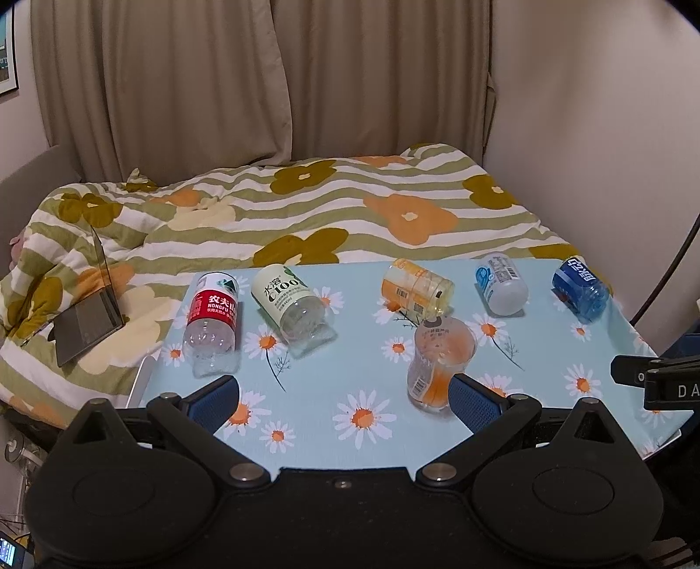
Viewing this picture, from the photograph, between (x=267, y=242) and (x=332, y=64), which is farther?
(x=332, y=64)

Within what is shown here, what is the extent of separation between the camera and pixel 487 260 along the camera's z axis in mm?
424

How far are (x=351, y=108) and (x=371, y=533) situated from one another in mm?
1567

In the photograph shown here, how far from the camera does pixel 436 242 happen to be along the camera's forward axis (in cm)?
87.5

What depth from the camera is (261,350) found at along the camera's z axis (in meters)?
0.385

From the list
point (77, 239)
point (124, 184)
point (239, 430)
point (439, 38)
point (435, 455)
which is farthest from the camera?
point (124, 184)

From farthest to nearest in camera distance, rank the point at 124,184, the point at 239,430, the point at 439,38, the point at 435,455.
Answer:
the point at 124,184 > the point at 439,38 > the point at 239,430 > the point at 435,455

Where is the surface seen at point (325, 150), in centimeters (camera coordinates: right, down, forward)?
(-8.2, -72.8, 143.5)

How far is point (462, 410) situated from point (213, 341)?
0.292m

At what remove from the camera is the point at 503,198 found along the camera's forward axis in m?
1.009

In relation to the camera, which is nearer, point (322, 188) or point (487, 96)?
point (322, 188)

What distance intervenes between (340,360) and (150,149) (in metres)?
1.554

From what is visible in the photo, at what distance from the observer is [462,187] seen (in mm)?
1104

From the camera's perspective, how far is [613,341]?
35.8 cm

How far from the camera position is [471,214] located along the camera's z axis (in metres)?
0.962

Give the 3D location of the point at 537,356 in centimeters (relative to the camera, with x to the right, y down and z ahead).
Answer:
(24.9, 6.8, 36.1)

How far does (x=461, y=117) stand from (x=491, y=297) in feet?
4.410

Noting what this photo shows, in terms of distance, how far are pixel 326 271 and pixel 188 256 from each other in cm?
56.7

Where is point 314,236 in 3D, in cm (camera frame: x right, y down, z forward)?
(-7.7, -18.1, 86.5)

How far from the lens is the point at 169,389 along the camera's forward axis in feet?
1.102

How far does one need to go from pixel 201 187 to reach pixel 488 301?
1115 millimetres

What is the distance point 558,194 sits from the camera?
95.3cm
